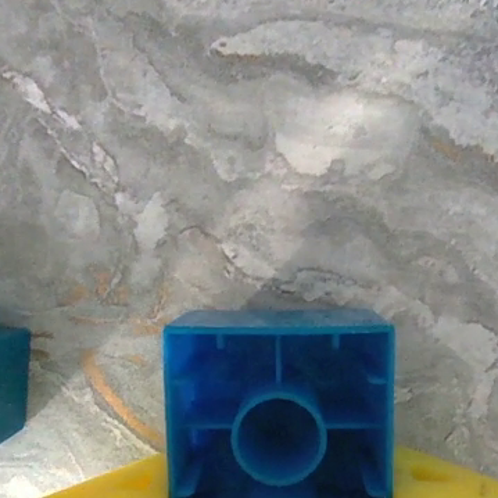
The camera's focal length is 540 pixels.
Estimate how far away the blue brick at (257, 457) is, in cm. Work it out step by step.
True size ≈ 3.1 cm
Edges: (168, 457), (391, 457)
Size in pixels = 391 - 168 = 223 px
Distance = focal length * true size / size in pixels = 540 * 3.1 / 223 = 7.5 cm
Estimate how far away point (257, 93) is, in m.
0.095
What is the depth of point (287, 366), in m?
0.081
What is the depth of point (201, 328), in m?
0.075
